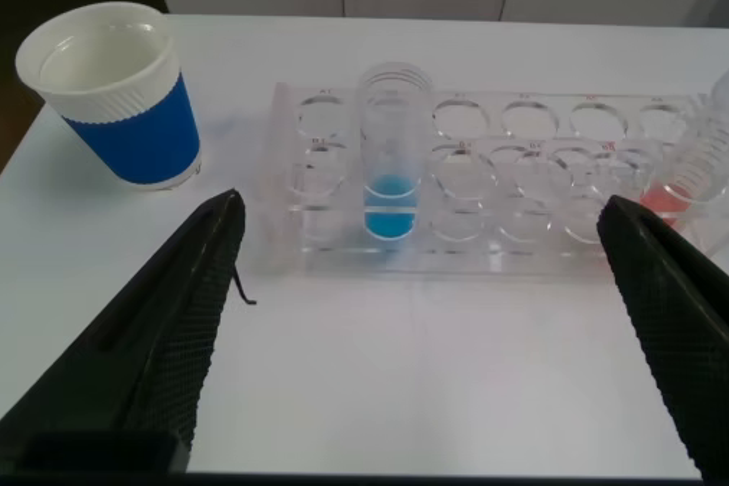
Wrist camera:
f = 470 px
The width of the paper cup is 7.1 cm.
